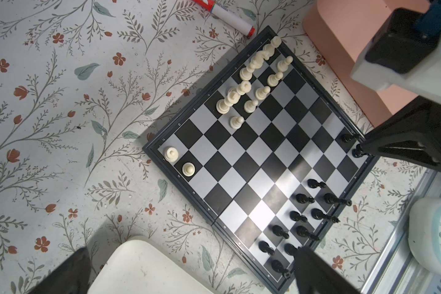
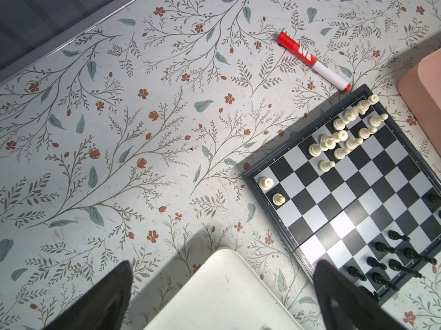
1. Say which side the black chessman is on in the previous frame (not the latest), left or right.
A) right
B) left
A) right
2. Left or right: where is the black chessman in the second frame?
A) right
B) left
A) right
